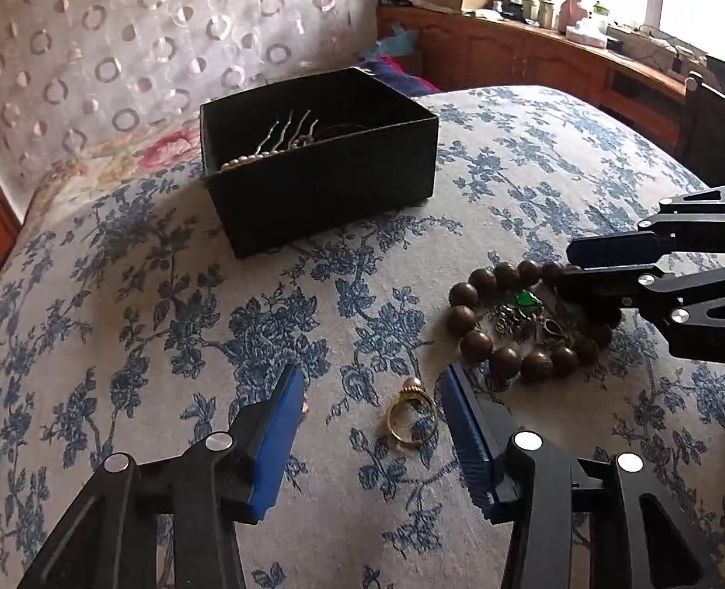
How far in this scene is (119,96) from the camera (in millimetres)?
1365

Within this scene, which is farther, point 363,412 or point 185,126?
point 185,126

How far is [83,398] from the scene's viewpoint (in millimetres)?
139

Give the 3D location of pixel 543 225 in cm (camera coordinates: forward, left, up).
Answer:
(20.1, -11.3, 4.3)

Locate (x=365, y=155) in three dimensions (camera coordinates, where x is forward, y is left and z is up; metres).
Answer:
(0.177, -0.001, 0.072)

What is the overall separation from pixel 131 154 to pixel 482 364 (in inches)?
49.96

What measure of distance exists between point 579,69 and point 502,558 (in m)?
1.45

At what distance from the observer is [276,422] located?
8.5cm

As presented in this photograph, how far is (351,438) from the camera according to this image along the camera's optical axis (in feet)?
0.42

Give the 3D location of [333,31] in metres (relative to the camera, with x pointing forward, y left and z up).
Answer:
(1.682, 0.181, 1.531)

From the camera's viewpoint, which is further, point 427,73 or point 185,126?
point 427,73

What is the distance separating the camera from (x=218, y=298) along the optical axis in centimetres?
17.8

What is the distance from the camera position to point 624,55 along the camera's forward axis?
939 millimetres

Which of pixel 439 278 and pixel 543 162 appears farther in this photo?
pixel 543 162

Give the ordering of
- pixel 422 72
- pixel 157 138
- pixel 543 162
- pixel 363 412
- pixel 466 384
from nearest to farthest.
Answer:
pixel 466 384 < pixel 363 412 < pixel 543 162 < pixel 157 138 < pixel 422 72

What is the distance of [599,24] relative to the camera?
37.39 inches

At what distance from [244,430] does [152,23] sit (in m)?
2.08

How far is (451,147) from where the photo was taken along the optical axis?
26.4 cm

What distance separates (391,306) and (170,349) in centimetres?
11.1

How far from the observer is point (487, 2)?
4.058 feet

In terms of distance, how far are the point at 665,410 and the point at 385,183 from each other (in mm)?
192

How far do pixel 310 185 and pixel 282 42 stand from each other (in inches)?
79.97

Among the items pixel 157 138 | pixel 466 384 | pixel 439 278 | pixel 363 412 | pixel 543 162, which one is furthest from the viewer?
pixel 157 138
